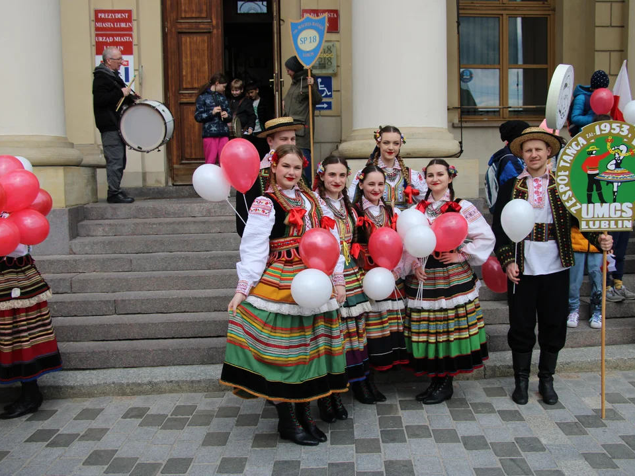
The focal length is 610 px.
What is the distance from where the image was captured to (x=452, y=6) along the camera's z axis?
926 centimetres

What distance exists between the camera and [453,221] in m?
4.01

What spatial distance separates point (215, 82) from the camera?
7.93m

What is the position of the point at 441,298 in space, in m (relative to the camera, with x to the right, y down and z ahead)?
(0.86, 0.42, 4.22)

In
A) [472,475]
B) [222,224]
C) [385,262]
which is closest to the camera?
[472,475]

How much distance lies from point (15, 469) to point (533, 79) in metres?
9.15

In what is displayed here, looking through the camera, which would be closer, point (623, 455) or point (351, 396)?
point (623, 455)

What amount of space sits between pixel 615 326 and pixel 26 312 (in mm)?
4774

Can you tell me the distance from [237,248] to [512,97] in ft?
19.2

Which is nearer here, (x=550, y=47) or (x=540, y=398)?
(x=540, y=398)

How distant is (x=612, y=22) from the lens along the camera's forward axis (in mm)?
9303

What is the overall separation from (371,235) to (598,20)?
7.25m

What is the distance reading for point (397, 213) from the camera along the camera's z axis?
4.42 metres

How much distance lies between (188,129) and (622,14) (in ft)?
22.6

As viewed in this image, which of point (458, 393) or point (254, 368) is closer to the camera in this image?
point (254, 368)

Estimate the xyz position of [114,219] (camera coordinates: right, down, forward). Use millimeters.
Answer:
(-2258, -210, 6854)

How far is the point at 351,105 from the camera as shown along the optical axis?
8.94 meters

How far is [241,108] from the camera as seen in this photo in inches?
330

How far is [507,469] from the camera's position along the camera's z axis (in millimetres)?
3427

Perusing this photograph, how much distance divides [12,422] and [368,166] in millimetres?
3064

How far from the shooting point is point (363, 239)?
14.1 feet

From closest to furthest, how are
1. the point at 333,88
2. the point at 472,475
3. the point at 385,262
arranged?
the point at 472,475, the point at 385,262, the point at 333,88

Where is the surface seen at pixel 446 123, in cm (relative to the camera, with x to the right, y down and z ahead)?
(144, -127, 679)
